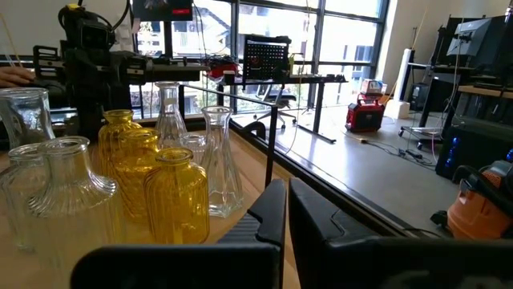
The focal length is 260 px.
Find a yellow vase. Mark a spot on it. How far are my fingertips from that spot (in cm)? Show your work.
Where the fingertips would meet: at (286, 188), depth ~ 10.9 cm
Yellow vase: at (118, 116), depth ~ 32.4 cm
Forward = object depth - fingertip depth = 32.4 - 10.9 = 21.5 cm
Right of the fingertips ~ -19.0 cm
Down from the fingertips ~ -5.3 cm
Total distance = sqrt(forward**2 + right**2 + down**2) = sqrt(21.5**2 + (-19.0)**2 + (-5.3)**2) = 29.2 cm
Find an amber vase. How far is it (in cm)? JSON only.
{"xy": [134, 161], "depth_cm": 27.2}
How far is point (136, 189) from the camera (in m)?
0.277
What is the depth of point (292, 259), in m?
0.321
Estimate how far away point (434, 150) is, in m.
3.179
